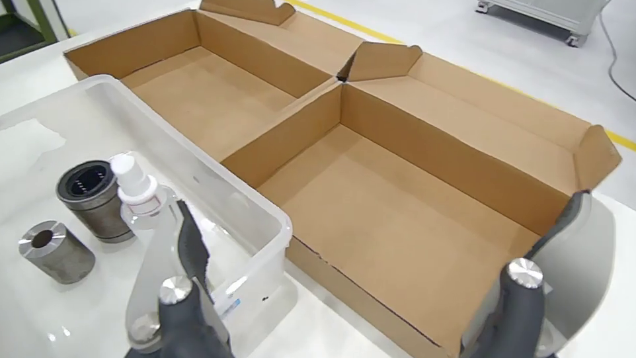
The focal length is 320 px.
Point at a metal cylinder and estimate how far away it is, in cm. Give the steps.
Pixel: (47, 245)
Endpoints: (29, 229), (87, 275)
Apparent size = √((87 - 29)² + (275 - 229)²) = 74 px
Real size ≈ 6.3 cm
Depth = focal length · real size / apparent size = 320 · 6.3 / 74 = 27.2 cm
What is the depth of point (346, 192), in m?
0.393
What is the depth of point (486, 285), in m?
0.333
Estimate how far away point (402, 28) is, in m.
2.341
